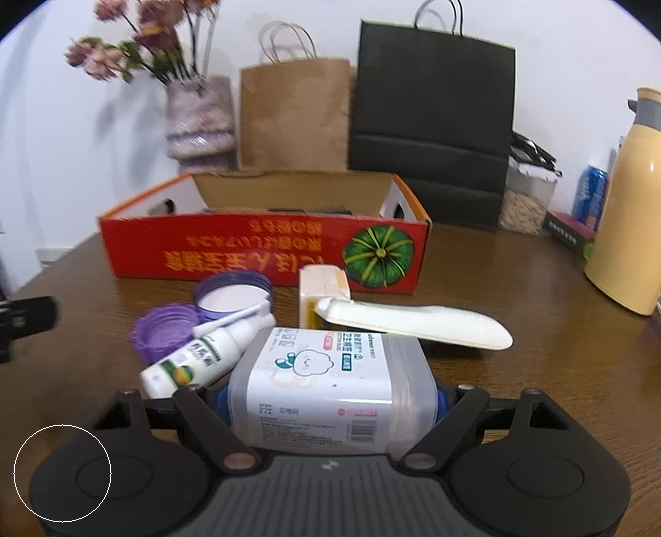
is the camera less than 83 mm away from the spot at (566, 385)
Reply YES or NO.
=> NO
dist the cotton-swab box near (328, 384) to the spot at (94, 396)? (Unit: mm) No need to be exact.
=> ~173 mm
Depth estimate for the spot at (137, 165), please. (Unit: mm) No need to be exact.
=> ~580 mm
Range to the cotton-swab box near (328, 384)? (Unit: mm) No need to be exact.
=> ~95 mm
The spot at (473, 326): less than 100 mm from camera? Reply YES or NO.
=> NO
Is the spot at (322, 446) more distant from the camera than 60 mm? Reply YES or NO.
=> YES
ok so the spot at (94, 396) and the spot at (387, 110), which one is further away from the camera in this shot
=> the spot at (387, 110)
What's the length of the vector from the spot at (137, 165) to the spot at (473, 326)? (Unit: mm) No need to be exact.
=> ~767 mm
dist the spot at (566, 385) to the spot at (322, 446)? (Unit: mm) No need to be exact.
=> ~199 mm
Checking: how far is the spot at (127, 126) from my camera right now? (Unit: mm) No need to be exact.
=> ~526 mm
